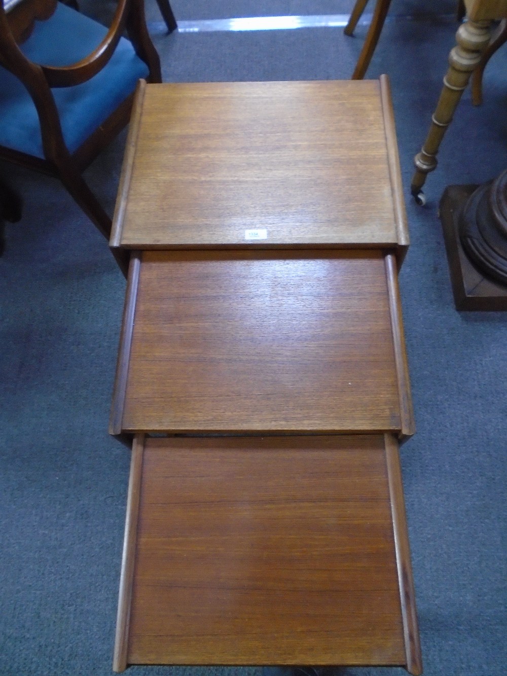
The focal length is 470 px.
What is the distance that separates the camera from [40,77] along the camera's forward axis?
3.17 feet

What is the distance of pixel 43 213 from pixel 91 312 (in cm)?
42

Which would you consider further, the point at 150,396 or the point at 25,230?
the point at 25,230

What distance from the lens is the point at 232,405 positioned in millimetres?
861

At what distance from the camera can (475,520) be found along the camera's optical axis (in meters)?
1.13

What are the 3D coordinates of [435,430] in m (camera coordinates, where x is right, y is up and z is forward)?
(0.47, -0.24, 1.22)

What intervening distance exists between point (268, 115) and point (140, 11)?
42cm

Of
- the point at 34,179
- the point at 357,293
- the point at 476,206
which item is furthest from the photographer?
the point at 34,179

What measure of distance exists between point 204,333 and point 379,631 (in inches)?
23.1

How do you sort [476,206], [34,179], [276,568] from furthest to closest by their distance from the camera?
[34,179] → [476,206] → [276,568]

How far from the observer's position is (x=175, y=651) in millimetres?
761

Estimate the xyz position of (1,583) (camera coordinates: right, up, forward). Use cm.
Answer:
(-61, -59, 114)

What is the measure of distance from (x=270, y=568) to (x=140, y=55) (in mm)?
1275

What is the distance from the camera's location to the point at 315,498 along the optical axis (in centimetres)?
84

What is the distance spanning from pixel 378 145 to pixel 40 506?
119 cm

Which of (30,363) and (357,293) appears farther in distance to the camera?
(30,363)

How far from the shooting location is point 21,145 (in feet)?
3.70

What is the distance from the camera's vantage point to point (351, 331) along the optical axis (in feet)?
3.01

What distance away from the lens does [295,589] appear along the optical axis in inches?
31.0

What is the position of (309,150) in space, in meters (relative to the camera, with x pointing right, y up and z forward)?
(0.12, 0.41, 1.05)

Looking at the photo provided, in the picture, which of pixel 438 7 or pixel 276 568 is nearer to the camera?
pixel 276 568

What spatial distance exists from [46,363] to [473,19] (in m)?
1.34

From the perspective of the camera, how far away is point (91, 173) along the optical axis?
161 cm
